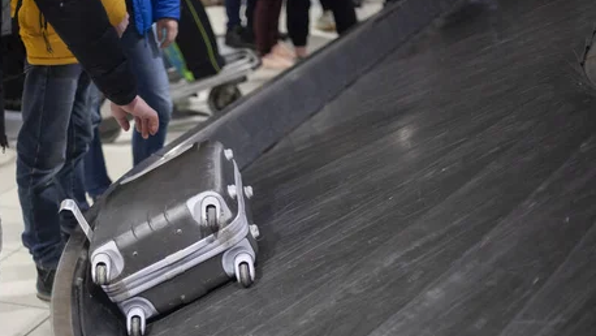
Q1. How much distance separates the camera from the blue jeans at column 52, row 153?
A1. 3.64 m

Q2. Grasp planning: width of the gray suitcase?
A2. 0.37 m

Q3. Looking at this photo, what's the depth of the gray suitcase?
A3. 2.90 m

